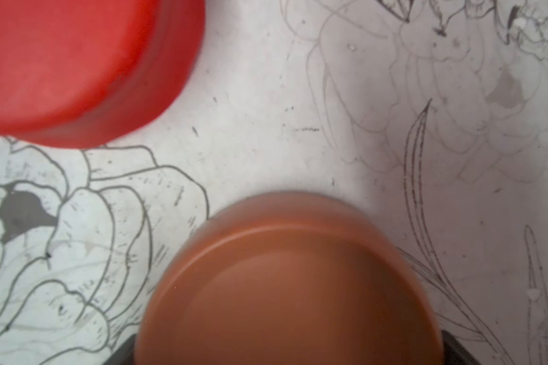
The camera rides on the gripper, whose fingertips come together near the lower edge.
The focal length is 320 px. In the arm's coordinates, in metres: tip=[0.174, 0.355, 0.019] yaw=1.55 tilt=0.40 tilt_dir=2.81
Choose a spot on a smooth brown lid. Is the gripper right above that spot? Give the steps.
Smooth brown lid: pixel (291, 330)
Spot straight below the gripper: (289, 352)
Offset right in the image ≈ -0.001 m
Offset up in the image ≈ 0.012 m
Image right, in the arm's axes = (cos(yaw), sin(yaw)) = (cos(1.55), sin(1.55)) = (0.021, 1.000)
Image up, in the arm's axes = (-sin(yaw), cos(yaw)) = (-1.000, 0.021)
Move = offset right × image right + offset up × image up = -0.001 × (0.021, 1.000) + 0.012 × (-1.000, 0.021) = (-0.012, -0.001) m
New position = tip + move = (0.174, 0.355) + (-0.012, -0.001) = (0.162, 0.354) m
Distance to move = √((-0.012)² + (-0.001)²) = 0.012 m
Lined up (within 0.02 m)? 0.012 < 0.02, so yes
